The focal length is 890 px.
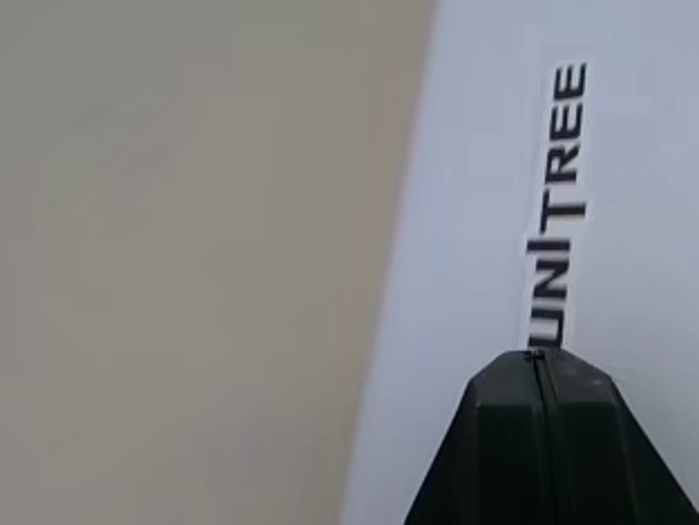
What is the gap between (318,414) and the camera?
18.3 centimetres

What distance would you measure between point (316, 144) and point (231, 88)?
3.1cm

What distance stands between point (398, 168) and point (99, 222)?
7.3 cm

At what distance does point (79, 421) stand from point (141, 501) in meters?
0.025

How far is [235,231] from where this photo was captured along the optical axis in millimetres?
211

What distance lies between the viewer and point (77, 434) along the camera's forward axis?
195mm

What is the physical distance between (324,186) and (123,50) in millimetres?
78

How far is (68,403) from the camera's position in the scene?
19.9 cm

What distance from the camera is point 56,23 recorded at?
0.263 m

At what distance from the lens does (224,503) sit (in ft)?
0.587

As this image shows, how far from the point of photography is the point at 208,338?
198 mm

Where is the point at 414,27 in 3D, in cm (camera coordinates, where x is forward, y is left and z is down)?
(22.9, -1.7, -5.9)

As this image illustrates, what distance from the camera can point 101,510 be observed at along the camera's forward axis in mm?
184

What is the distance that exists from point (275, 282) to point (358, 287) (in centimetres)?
1.9

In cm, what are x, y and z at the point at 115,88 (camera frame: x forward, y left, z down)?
(24.5, 6.0, -4.5)

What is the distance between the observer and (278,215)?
21.0 cm

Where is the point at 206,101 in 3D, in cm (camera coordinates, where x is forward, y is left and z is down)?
(23.4, 3.5, -4.0)
